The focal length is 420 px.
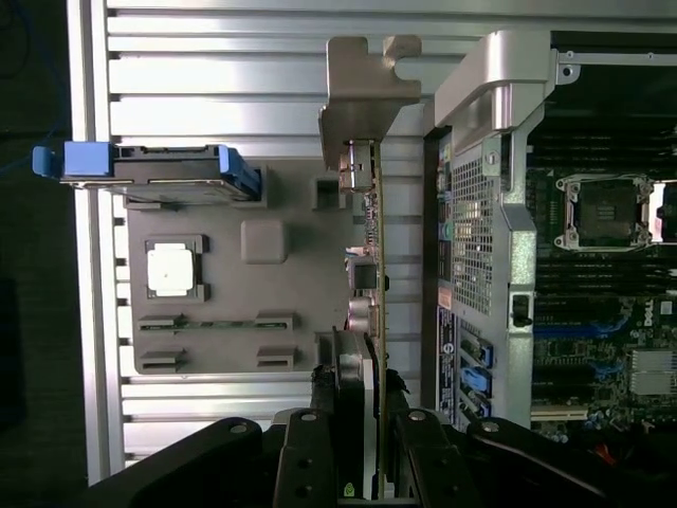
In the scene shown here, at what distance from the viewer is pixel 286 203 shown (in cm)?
40.5

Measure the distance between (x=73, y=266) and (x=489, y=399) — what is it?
4.366ft

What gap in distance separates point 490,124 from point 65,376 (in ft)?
4.715

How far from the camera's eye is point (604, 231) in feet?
1.319

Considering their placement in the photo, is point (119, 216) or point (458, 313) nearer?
point (458, 313)

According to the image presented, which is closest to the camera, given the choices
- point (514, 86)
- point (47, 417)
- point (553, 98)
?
point (514, 86)

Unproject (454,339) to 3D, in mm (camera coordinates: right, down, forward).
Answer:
(114, 78, 406)

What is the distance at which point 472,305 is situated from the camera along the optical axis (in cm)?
31.3

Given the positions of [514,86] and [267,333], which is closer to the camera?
[514,86]

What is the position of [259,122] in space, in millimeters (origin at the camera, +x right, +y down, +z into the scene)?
(-76, -133, 405)

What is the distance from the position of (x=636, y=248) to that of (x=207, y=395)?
449 millimetres

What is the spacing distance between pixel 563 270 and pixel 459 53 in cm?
23.6

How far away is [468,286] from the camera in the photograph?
323mm

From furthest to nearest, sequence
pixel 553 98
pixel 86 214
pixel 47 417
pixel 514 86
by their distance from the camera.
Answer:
pixel 47 417, pixel 86 214, pixel 553 98, pixel 514 86

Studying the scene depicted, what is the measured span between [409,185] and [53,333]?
1302mm

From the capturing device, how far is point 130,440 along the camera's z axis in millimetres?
421

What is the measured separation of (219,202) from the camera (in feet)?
1.249

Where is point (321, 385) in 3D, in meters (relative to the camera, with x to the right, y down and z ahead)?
(-0.005, 0.041, 0.136)

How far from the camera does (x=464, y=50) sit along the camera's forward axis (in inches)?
16.03

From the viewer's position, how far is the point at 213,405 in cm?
42.0

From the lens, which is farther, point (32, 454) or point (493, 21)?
point (32, 454)

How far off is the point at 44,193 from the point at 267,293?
1.189 m

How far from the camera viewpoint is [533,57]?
24.4 cm
